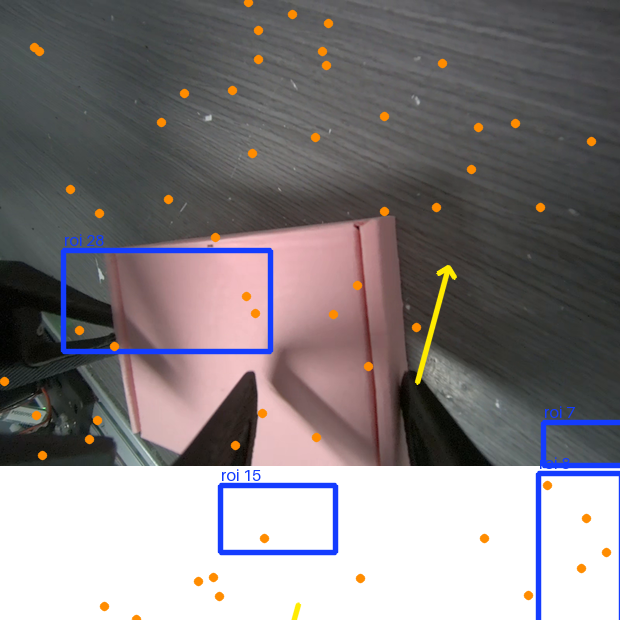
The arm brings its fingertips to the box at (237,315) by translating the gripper 1.4 inches left, 0.5 inches up and 0.8 inches forward.
